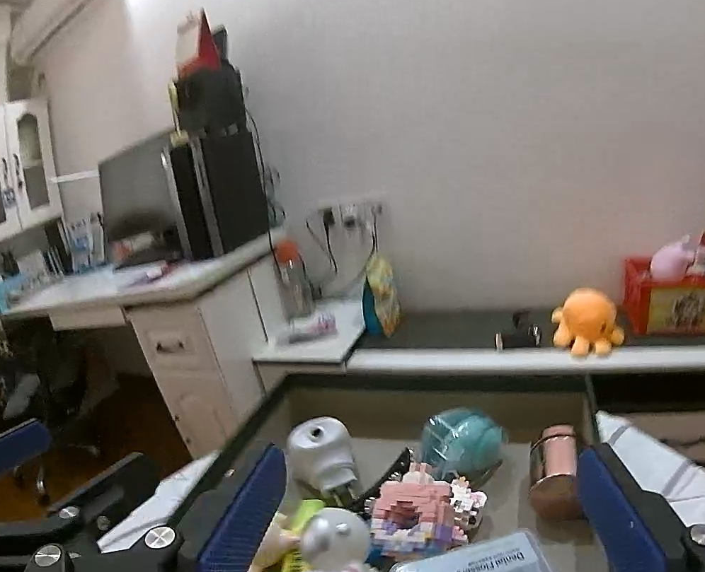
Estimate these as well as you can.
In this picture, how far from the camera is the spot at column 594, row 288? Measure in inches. around 48.0in
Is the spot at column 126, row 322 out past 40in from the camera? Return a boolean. true
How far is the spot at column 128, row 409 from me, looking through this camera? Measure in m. around 2.022m
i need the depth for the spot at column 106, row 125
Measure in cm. around 172.2cm
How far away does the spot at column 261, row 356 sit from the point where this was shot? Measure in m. around 1.284m
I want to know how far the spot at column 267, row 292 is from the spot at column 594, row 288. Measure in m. around 1.039m
